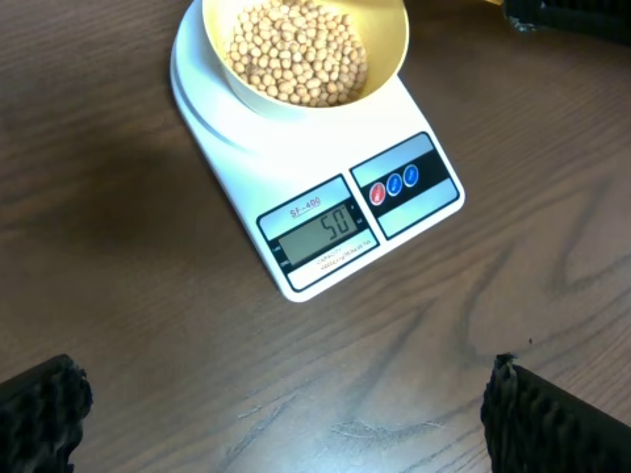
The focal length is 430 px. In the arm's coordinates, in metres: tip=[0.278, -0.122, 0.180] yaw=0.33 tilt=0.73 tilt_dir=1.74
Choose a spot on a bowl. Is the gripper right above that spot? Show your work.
Bowl: pixel (385, 63)
Going straight down, the gripper lands at: (247, 362)
Offset right in the image: about 0.075 m
Offset up in the image: about 0.178 m
Image right, in the arm's axes = (cos(yaw), sin(yaw)) = (cos(0.33), sin(0.33)) = (0.946, 0.324)
Image up, in the arm's axes = (-sin(yaw), cos(yaw)) = (-0.324, 0.946)
Move = offset right * image right + offset up * image up = 0.075 * (0.946, 0.324) + 0.178 * (-0.324, 0.946) = (0.013, 0.193) m
Goal = tip + move = (0.278, -0.122) + (0.013, 0.193) = (0.291, 0.071) m
Length of the move = sqrt(0.013^2 + 0.193^2) = 0.193 m
Lined up (within 0.02 m)? 0.193 >= 0.02, so no
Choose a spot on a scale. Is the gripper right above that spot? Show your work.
Scale: pixel (342, 184)
Going straight down, the gripper lands at: (247, 362)
Offset right in the image: about 0.059 m
Offset up in the image: about 0.116 m
Image right, in the arm's axes = (cos(yaw), sin(yaw)) = (cos(0.33), sin(0.33)) = (0.946, 0.324)
Image up, in the arm's axes = (-sin(yaw), cos(yaw)) = (-0.324, 0.946)
Move = offset right * image right + offset up * image up = 0.059 * (0.946, 0.324) + 0.116 * (-0.324, 0.946) = (0.018, 0.129) m
Goal = tip + move = (0.278, -0.122) + (0.018, 0.129) = (0.296, 0.007) m
Length of the move = sqrt(0.018^2 + 0.129^2) = 0.130 m
Lined up (within 0.02 m)? 0.130 >= 0.02, so no
